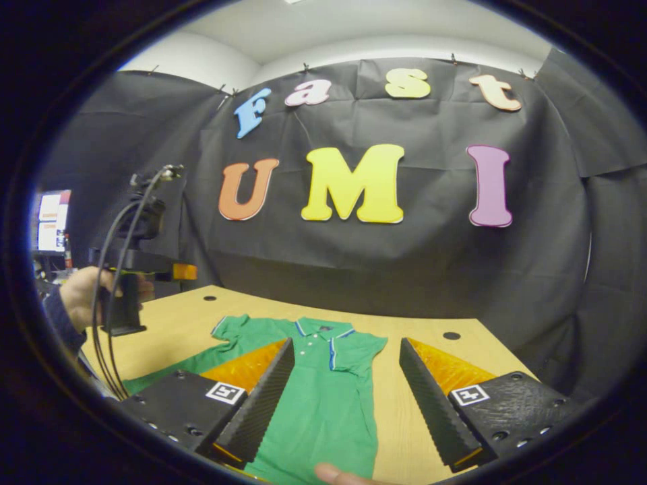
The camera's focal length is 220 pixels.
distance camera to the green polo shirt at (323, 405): 26.7 centimetres
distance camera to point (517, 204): 46.1 centimetres
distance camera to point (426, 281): 61.0 centimetres
